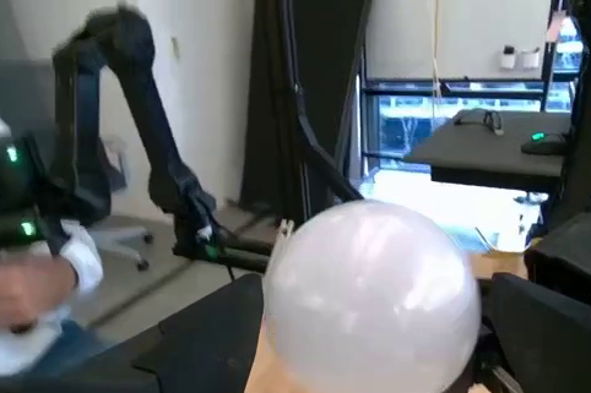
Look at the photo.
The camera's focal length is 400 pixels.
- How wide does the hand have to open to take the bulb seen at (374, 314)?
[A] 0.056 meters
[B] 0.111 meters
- A
